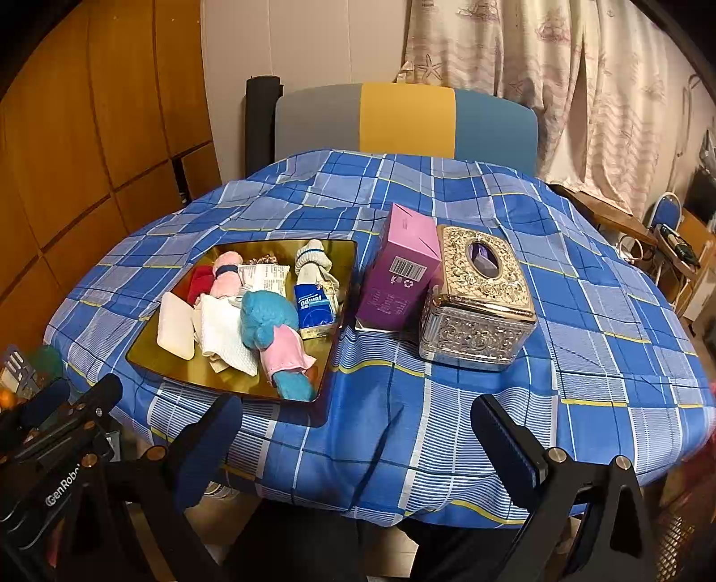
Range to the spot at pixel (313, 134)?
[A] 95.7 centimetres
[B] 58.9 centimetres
[A]
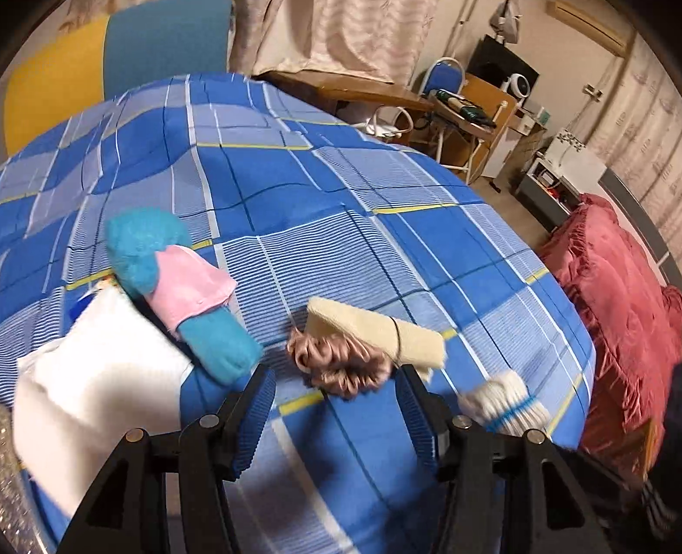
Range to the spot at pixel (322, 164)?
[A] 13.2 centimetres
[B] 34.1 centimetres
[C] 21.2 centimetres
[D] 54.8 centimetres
[B]
